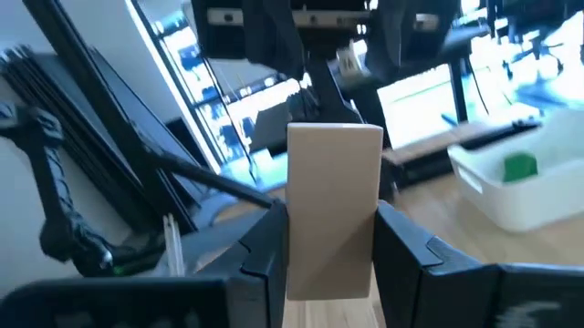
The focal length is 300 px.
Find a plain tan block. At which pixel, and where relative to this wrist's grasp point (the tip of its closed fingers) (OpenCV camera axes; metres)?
(333,197), offset (0.001, -0.008, -0.013)

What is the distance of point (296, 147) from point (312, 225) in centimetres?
2.7

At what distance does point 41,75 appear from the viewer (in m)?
2.100

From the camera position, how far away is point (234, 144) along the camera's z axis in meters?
3.493

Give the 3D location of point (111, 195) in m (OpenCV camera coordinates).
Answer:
(-1.700, 0.287, 2.682)

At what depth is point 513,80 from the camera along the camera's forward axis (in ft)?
9.365

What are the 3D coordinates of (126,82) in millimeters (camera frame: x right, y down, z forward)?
(-1745, -831, 2986)

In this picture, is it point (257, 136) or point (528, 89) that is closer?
point (257, 136)

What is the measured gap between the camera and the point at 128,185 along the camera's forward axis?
264.4 centimetres

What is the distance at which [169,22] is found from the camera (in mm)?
2932

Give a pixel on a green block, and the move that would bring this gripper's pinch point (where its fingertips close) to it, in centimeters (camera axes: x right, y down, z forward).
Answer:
[520, 169], offset (32.9, -1.1, 33.8)

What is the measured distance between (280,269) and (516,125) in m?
0.663

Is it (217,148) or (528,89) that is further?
(217,148)

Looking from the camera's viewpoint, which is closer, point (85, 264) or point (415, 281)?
point (415, 281)

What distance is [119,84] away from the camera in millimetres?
2866

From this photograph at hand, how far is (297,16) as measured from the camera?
0.682 feet

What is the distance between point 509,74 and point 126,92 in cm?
375.4

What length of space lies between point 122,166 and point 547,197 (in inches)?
112.14

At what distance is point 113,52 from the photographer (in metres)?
2.874
